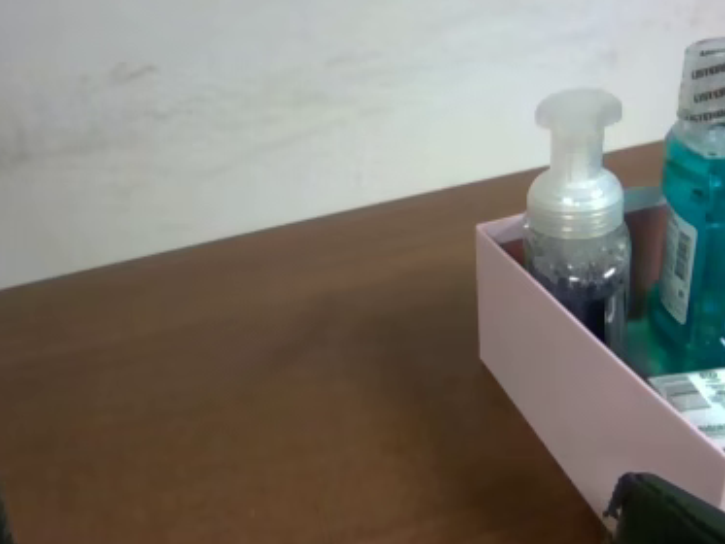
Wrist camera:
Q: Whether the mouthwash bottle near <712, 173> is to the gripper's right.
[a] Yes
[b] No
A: [a]
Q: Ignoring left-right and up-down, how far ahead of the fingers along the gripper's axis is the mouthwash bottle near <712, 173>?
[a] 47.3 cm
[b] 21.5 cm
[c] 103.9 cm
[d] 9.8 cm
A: [b]
